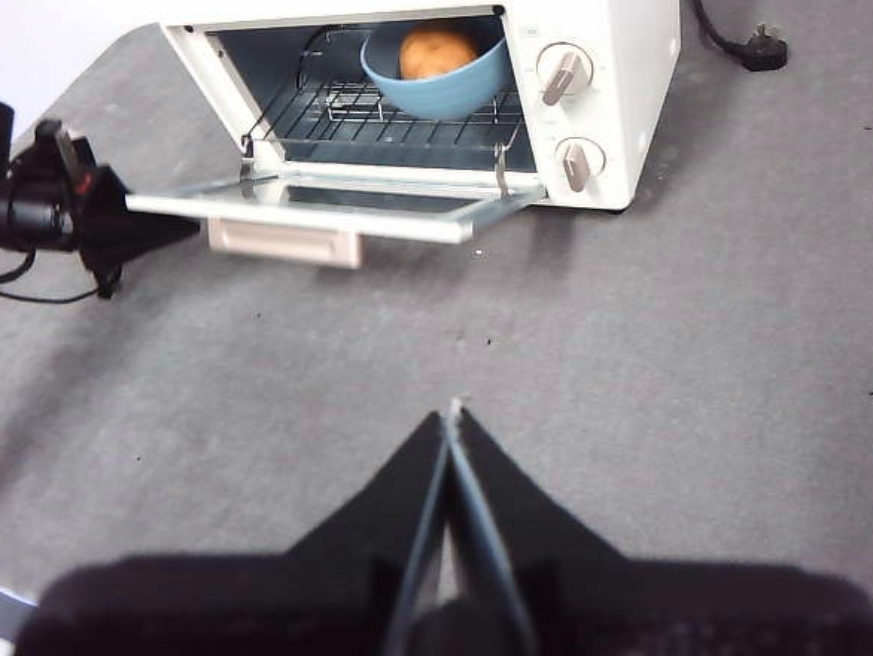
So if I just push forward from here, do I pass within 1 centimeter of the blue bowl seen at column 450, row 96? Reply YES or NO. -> NO
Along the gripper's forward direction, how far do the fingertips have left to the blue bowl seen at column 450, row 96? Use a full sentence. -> Ignoring sideways offset, the blue bowl seen at column 450, row 96 is ahead of the fingertips along the tool axis by 0.384 meters.
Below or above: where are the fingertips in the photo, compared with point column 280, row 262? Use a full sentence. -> The fingertips appear below point column 280, row 262 in the photo.
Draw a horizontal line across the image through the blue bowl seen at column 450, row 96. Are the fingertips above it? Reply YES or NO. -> NO.
